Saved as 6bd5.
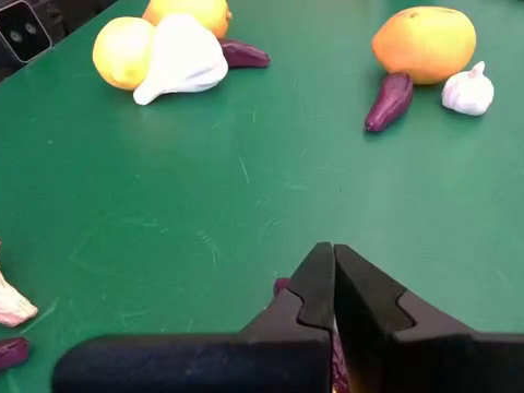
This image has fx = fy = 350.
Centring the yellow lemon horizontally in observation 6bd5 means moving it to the right.
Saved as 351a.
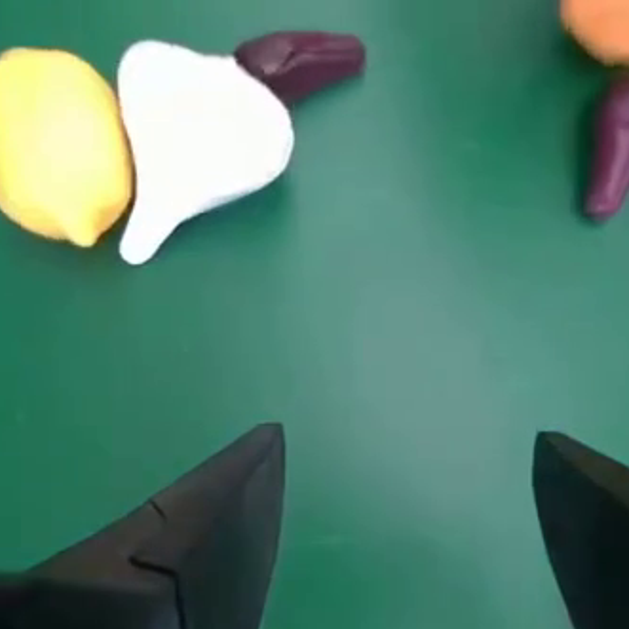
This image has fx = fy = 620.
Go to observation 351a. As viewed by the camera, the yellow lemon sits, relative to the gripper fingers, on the left.
